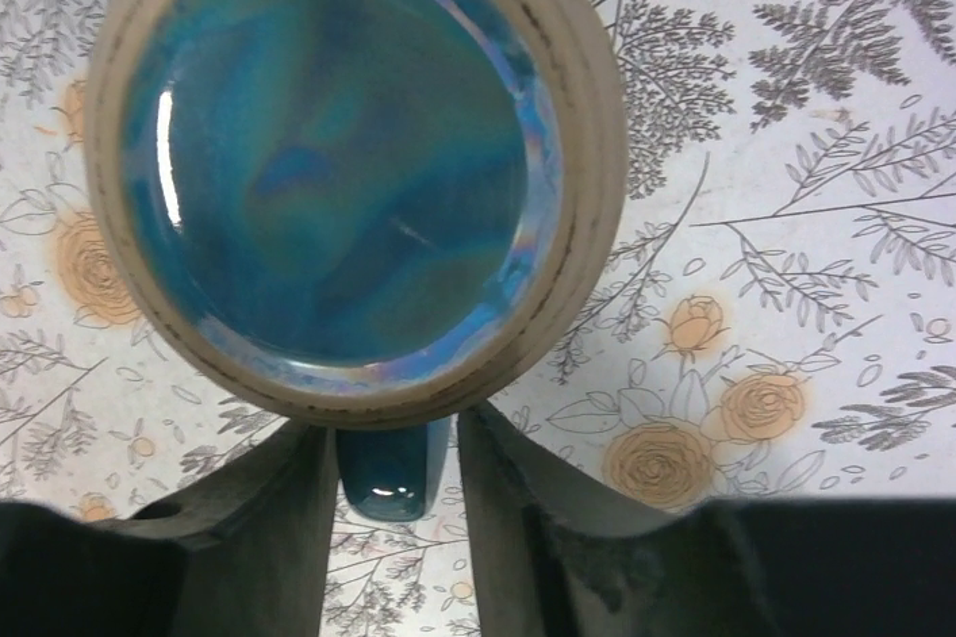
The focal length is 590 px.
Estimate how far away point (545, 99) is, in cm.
8.5
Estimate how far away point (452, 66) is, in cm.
8.7
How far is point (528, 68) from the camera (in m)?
0.084
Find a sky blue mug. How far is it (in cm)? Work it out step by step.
Location: (359, 152)
Edge pixels: (116, 260), (603, 260)
Size in the image = 603 - 116 = 487 px
Physical size ~ 8.4 cm
Distance from the camera = focal length * physical size / size in the image = 590 * 8.4 / 487 = 10.2 cm
